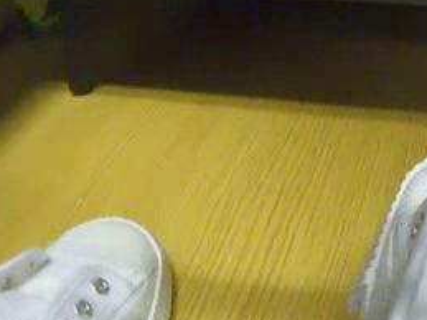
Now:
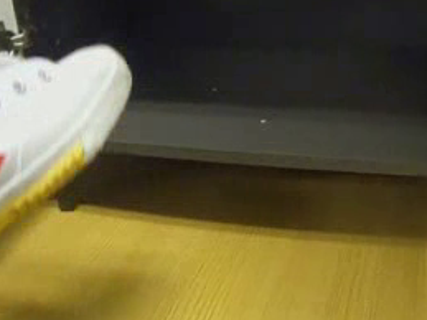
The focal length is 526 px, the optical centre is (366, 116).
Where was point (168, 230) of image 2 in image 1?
[222, 114]
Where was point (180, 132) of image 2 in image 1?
out of view
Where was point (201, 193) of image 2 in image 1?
[267, 67]
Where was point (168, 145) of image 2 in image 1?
out of view
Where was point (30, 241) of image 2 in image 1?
[27, 139]
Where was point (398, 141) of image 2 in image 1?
out of view
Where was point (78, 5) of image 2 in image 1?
out of view
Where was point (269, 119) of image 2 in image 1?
out of view
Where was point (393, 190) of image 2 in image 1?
out of view
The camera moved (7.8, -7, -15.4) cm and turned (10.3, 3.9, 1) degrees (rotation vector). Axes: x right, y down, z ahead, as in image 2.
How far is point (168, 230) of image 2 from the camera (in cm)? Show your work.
In image 1: (222, 114)
Lens distortion: too large to triangulate
Estimated depth ≈ 53.4 cm
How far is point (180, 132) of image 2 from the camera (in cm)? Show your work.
In image 1: out of view, so can't triangulate
Estimated depth ≈ 48.3 cm
